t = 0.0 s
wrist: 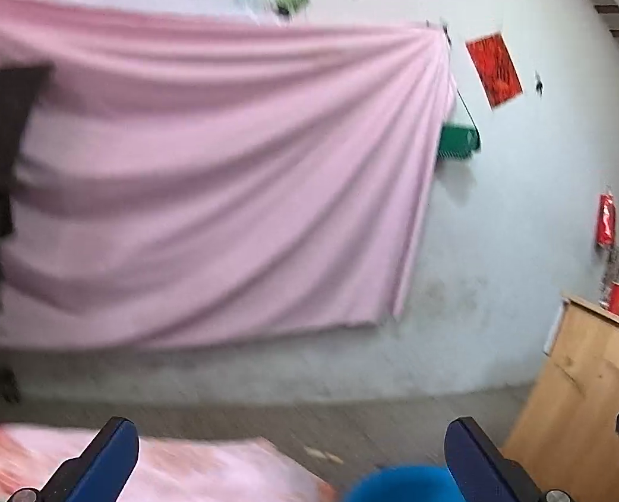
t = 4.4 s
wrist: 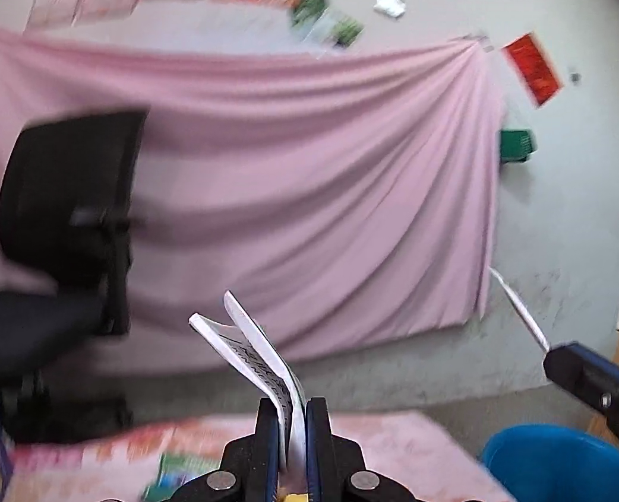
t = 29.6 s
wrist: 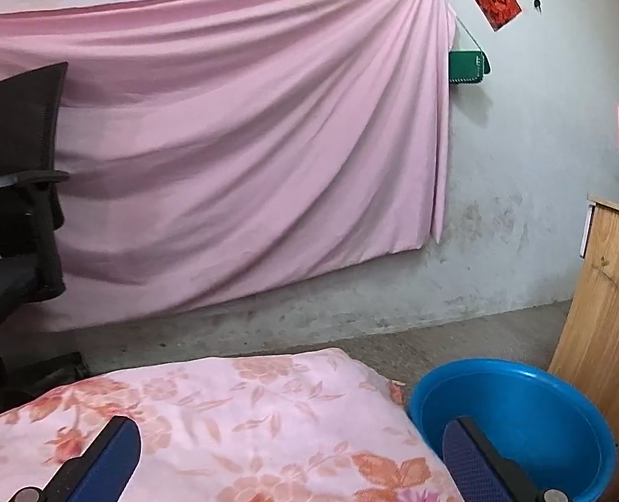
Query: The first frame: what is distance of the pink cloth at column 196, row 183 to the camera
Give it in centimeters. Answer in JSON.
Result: {"estimate_cm": 93.3}
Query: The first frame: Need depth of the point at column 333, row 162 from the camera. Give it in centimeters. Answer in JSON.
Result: {"estimate_cm": 109.2}
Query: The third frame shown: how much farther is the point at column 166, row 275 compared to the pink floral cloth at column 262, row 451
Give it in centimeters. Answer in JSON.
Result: {"estimate_cm": 76.2}
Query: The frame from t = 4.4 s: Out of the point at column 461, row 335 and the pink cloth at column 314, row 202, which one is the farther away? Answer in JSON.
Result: {"estimate": "point at column 461, row 335"}
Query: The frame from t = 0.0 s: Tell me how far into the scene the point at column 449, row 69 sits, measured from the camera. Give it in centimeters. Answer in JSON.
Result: {"estimate_cm": 127.4}
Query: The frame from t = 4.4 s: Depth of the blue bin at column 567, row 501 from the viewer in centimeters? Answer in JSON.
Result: {"estimate_cm": 36.6}
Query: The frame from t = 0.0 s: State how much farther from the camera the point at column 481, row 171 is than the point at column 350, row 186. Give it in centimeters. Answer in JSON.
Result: {"estimate_cm": 33.8}
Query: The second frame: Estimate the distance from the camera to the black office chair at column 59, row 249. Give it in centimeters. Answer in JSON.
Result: {"estimate_cm": 78.3}
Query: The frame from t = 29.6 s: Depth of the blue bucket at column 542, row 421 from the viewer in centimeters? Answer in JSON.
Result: {"estimate_cm": 40.4}
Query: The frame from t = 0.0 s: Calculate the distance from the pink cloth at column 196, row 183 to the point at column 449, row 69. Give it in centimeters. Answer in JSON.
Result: {"estimate_cm": 108.6}
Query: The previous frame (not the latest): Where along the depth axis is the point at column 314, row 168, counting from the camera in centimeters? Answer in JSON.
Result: {"estimate_cm": 108.2}
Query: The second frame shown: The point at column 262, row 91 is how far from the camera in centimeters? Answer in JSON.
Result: {"estimate_cm": 101.0}
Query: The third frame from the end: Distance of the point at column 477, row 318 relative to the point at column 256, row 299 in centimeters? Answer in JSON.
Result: {"estimate_cm": 115.5}
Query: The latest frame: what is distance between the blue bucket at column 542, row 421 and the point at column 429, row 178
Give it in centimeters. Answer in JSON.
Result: {"estimate_cm": 97.6}
